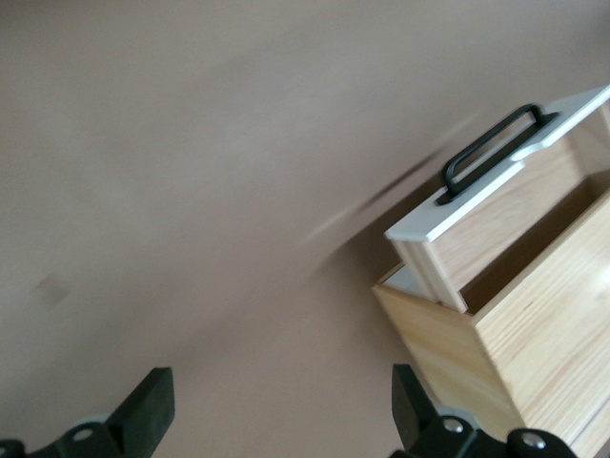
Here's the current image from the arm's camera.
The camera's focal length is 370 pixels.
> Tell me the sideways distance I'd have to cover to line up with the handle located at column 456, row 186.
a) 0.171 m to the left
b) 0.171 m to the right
b
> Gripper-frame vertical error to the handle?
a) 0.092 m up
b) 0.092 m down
a
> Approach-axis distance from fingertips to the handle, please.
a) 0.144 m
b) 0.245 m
b
